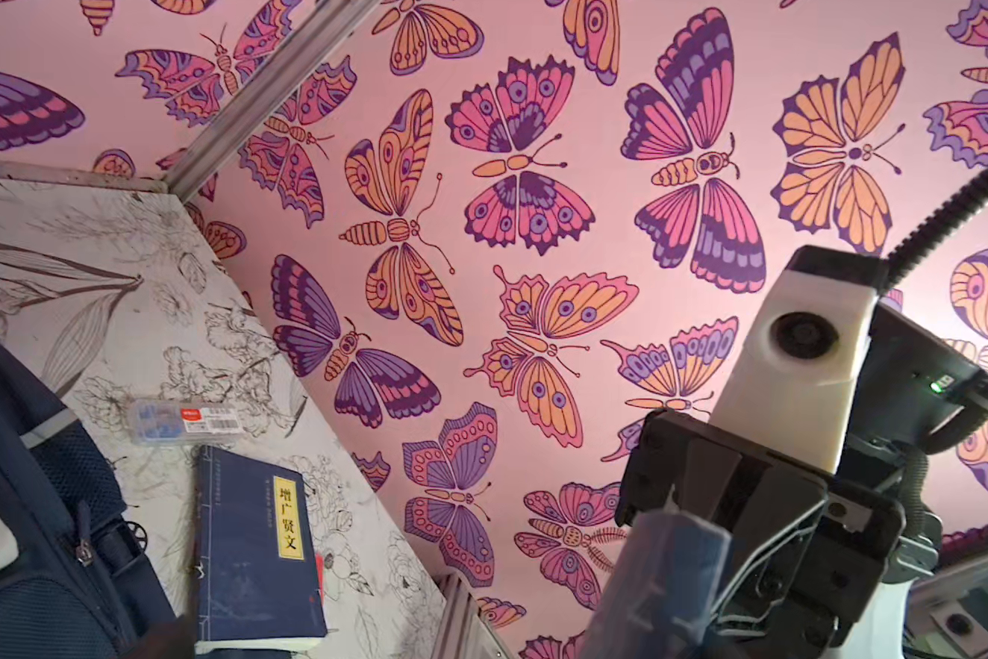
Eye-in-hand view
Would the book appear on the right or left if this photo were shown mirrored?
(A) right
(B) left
A
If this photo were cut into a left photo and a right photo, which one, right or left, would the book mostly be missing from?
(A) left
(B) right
B
